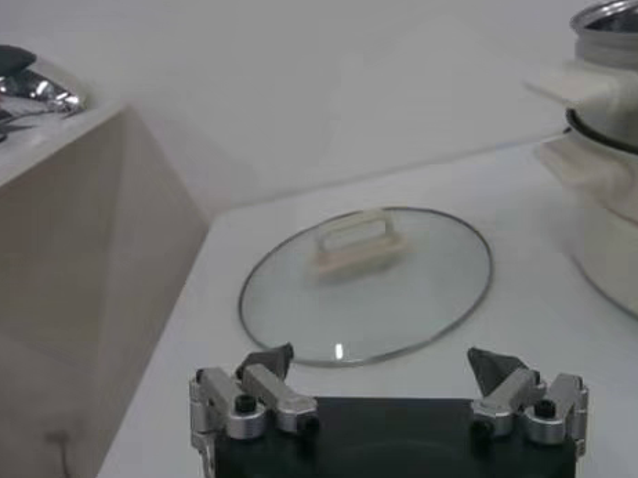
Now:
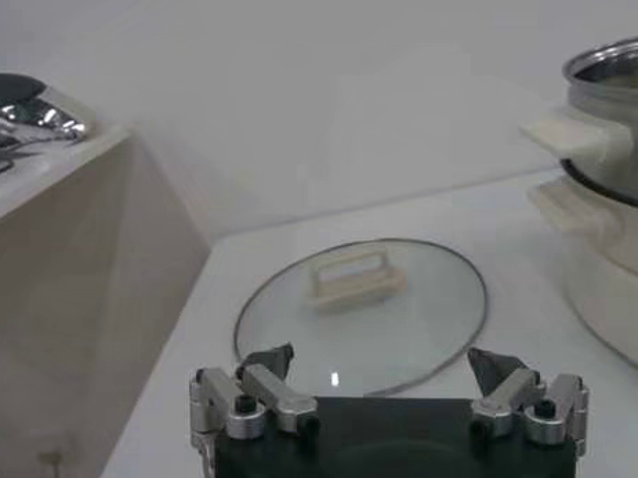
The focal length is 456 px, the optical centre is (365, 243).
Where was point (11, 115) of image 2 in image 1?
[2, 87]
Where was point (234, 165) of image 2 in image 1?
[231, 137]
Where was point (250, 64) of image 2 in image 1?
[246, 32]
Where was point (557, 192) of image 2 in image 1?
[565, 149]
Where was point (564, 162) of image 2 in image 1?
[571, 113]
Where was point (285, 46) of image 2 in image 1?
[281, 12]
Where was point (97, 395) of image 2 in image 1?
[101, 374]
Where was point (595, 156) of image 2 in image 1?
[605, 106]
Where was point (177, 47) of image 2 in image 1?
[170, 15]
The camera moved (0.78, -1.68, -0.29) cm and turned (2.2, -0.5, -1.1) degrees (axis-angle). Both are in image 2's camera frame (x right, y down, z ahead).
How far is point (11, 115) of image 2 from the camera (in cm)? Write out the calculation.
Match in image 1: (2, 87)
Lens distortion: small
Without the rotation = (2, 87) rotated by (-2.2, 0.5, 1.1) degrees = (16, 101)
Shift in y = 101 - 115 = -14 px
Pixels from centre = 101 - 243 = -142 px
Depth = (focal length * move down - pixels from centre * move ahead) / shift = (456 * (-1.68) - (-142) * (-0.29)) / (-14) = (-766.08 - 41.18) / (-14) = -807.26 / (-14) = 57.7 cm
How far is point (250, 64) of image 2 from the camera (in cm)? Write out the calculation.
Match in image 1: (246, 32)
Lens distortion: small
Without the rotation = (246, 32) rotated by (-2.2, 0.5, 1.1) degrees = (256, 51)
Shift in y = 51 - 64 = -13 px
Pixels from centre = 51 - 243 = -192 px
Depth = (focal length * move down - pixels from centre * move ahead) / shift = (456 * (-1.68) - (-192) * (-0.29)) / (-13) = (-766.08 - 55.68) / (-13) = -821.76 / (-13) = 63.2 cm
